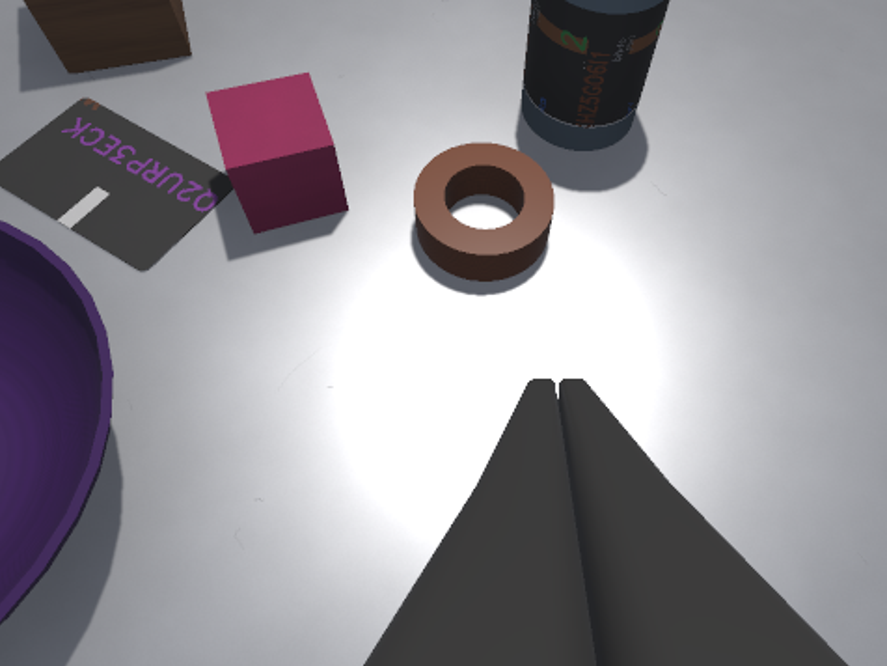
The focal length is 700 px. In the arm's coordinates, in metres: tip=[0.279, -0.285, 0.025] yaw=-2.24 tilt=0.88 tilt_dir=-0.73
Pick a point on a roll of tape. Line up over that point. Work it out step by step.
Roll of tape: pixel (487, 180)
Spot straight below the gripper: (525, 496)
Offset right in the image ≈ -0.016 m
Offset up in the image ≈ 0.130 m
Image right, in the arm's axes = (cos(yaw), sin(yaw)) = (cos(-2.24), sin(-2.24)) = (-0.620, -0.784)
Image up, in the arm's axes = (-sin(yaw), cos(yaw)) = (0.784, -0.620)
Move = offset right × image right + offset up × image up = -0.016 × (-0.620, -0.784) + 0.130 × (0.784, -0.620) = (0.112, -0.068) m
Goal = tip + move = (0.279, -0.285) + (0.112, -0.068) = (0.391, -0.353) m
Length of the move = √(0.112² + (-0.068)²) = 0.131 m
Lined up already (within 0.02 m)? 0.131 ≥ 0.02, so no
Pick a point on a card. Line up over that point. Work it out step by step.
Card: pixel (112, 183)
Spot straight below the gripper: (525, 496)
Offset right in the image ≈ -0.170 m
Offset up in the image ≈ 0.127 m
Image right, in the arm's axes = (cos(yaw), sin(yaw)) = (cos(-2.24), sin(-2.24)) = (-0.620, -0.784)
Image up, in the arm's axes = (-sin(yaw), cos(yaw)) = (0.784, -0.620)
Move = offset right × image right + offset up × image up = -0.170 × (-0.620, -0.784) + 0.127 × (0.784, -0.620) = (0.205, 0.055) m
Goal = tip + move = (0.279, -0.285) + (0.205, 0.055) = (0.484, -0.230) m
Length of the move = √(0.205² + 0.055²) = 0.212 m
Lined up already (within 0.02 m)? 0.212 ≥ 0.02, so no
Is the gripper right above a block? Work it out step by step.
Block: pixel (278, 152)
Spot straight below the gripper: (525, 496)
Offset right in the image ≈ -0.093 m
Offset up in the image ≈ 0.114 m
Image right, in the arm's axes = (cos(yaw), sin(yaw)) = (cos(-2.24), sin(-2.24)) = (-0.620, -0.784)
Image up, in the arm's axes = (-sin(yaw), cos(yaw)) = (0.784, -0.620)
Move = offset right × image right + offset up × image up = -0.093 × (-0.620, -0.784) + 0.114 × (0.784, -0.620) = (0.147, 0.002) m
Goal = tip + move = (0.279, -0.285) + (0.147, 0.002) = (0.426, -0.283) m
Length of the move = √(0.147² + 0.002²) = 0.147 m
Lined up (within 0.02 m)? 0.147 ≥ 0.02, so no
